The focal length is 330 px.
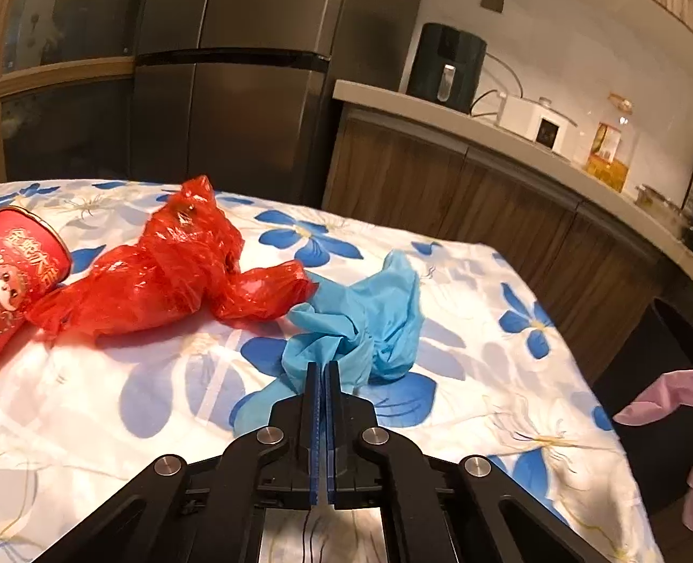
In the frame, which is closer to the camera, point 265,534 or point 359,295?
point 265,534

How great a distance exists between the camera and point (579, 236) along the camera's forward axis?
0.626 meters

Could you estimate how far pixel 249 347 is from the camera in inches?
6.35

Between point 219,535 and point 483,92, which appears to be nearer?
point 219,535

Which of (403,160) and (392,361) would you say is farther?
(403,160)

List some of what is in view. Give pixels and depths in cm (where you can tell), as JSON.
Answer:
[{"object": "crumpled red plastic bag", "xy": [172, 278], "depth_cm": 13.4}, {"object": "crumpled blue glove", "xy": [370, 316], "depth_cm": 17.1}, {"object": "red paper cup", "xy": [0, 294]}, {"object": "floral tablecloth", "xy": [59, 434], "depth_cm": 8.6}]

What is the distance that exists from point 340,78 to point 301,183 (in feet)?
0.958

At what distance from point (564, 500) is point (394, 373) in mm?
132

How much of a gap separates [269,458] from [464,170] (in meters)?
0.743

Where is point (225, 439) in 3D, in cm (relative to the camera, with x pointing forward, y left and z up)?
(11.6, 4.9, -6.5)

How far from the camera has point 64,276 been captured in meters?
0.139

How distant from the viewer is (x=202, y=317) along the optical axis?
16.8 centimetres

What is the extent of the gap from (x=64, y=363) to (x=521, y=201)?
0.801 metres

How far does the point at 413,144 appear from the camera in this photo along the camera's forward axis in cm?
70.5

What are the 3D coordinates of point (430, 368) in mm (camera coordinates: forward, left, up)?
(184, -50, -51)

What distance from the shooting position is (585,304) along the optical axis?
26.62 inches

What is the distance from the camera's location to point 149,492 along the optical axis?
1.99 inches

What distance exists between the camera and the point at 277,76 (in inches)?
24.23
